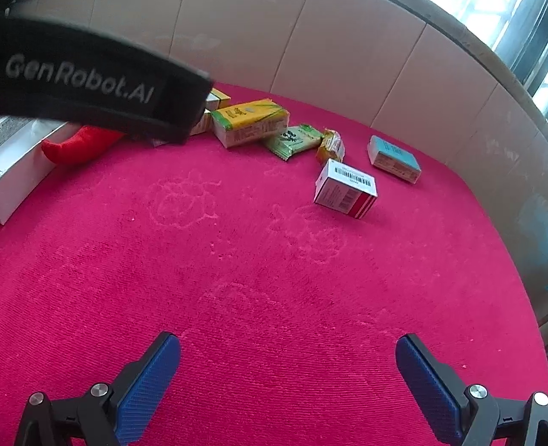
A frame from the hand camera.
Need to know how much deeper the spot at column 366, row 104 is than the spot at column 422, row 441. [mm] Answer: The spot at column 366, row 104 is farther by 320 millimetres.
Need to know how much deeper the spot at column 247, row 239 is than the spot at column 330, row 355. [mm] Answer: The spot at column 247, row 239 is farther by 46 millimetres.
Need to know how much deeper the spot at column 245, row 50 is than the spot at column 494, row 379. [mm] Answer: The spot at column 245, row 50 is farther by 227 millimetres.
